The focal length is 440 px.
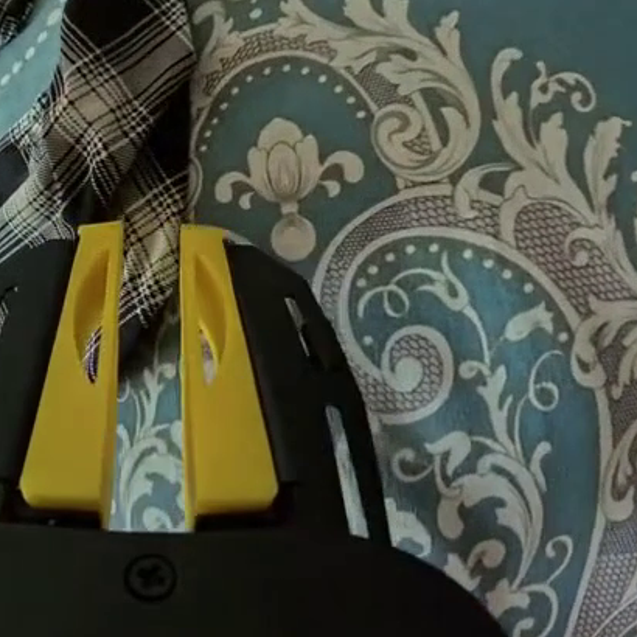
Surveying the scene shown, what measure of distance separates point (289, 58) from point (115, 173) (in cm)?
11.3

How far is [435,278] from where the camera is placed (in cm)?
19.6

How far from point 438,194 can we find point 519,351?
75 millimetres

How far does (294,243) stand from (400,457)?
0.108 meters

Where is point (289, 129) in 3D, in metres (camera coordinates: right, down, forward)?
(-0.011, -0.093, 0.209)

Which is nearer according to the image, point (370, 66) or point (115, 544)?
point (115, 544)

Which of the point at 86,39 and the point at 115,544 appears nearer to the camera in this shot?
the point at 115,544

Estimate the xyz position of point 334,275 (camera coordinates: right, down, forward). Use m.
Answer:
(0.008, -0.019, 0.204)

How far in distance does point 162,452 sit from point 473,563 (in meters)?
0.161

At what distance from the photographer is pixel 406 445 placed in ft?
0.640

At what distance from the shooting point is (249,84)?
0.699 ft

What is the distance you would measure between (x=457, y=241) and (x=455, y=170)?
0.031 metres

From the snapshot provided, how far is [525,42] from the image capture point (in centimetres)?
18.6

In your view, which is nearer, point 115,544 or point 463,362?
point 115,544

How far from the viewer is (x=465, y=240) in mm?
192

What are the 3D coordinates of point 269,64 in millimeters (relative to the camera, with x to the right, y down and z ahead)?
(-19, -134, 210)

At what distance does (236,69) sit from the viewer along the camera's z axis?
21.4 centimetres

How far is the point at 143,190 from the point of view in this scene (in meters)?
0.216

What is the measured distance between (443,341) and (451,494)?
0.217 feet

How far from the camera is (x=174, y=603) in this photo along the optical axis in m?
0.047

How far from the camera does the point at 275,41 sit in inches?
8.22
